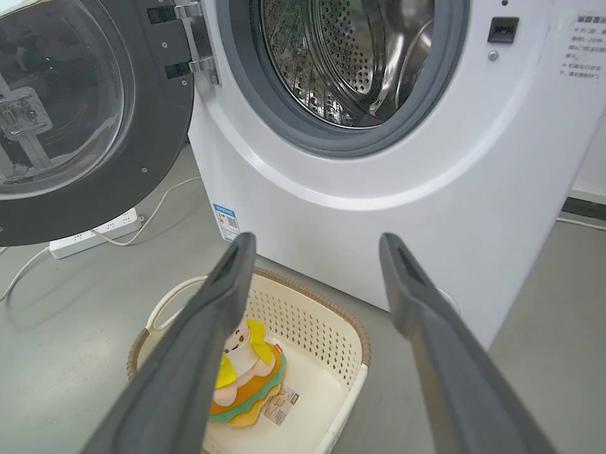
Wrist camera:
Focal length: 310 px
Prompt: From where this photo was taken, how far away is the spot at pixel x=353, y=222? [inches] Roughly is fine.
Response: Approximately 19 inches.

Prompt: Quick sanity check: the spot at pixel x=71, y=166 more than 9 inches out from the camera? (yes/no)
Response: yes

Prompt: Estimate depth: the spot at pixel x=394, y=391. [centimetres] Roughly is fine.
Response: I'd say 50 centimetres.

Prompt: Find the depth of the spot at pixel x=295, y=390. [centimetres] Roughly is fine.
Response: The spot at pixel x=295, y=390 sits about 51 centimetres away.

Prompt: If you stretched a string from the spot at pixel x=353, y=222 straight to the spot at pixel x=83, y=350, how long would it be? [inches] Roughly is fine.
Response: Looks like 23 inches.

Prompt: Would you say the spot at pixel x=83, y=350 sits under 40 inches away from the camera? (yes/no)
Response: yes

